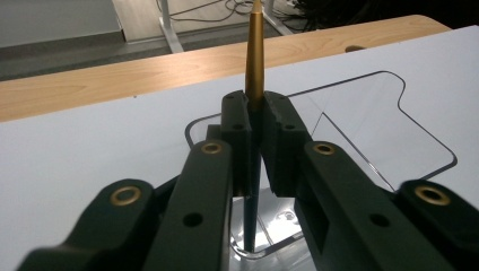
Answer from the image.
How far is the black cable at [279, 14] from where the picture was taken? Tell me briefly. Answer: Estimated at 185.4 cm.
